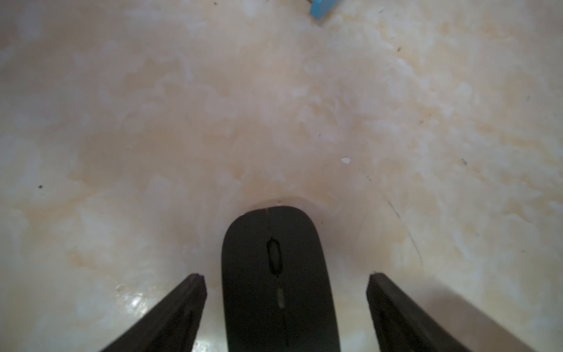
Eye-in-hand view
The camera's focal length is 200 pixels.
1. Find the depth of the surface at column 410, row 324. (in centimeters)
6.6
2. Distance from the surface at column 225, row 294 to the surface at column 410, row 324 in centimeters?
7.9
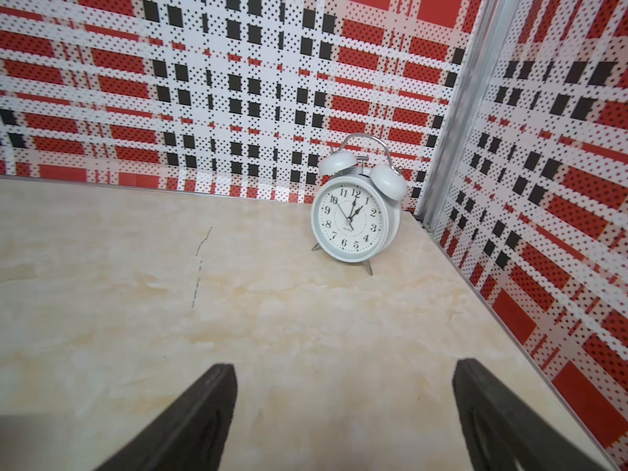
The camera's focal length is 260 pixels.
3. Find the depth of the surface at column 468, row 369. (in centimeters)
8.3
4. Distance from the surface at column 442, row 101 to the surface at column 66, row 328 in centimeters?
59.1
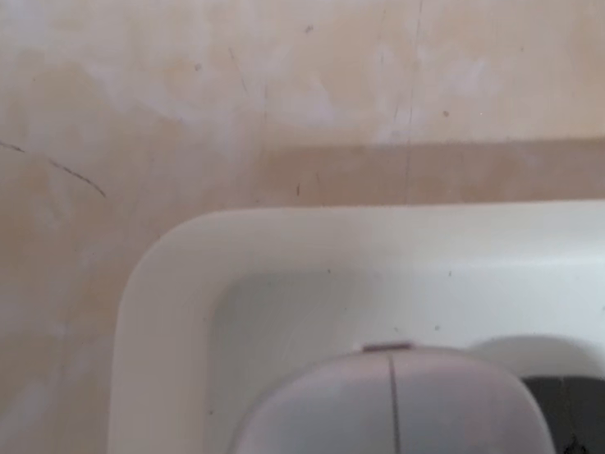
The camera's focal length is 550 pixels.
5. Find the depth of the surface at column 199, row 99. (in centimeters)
20.4
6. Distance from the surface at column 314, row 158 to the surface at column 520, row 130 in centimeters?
7.3
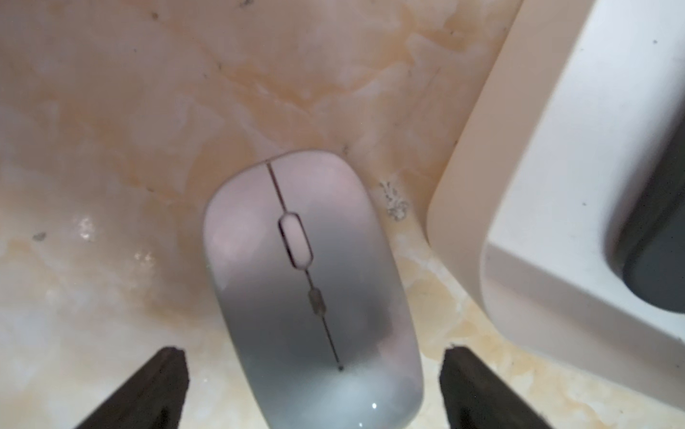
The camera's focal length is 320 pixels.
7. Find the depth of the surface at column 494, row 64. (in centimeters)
12.5
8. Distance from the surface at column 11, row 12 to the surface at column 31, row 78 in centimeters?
1.7
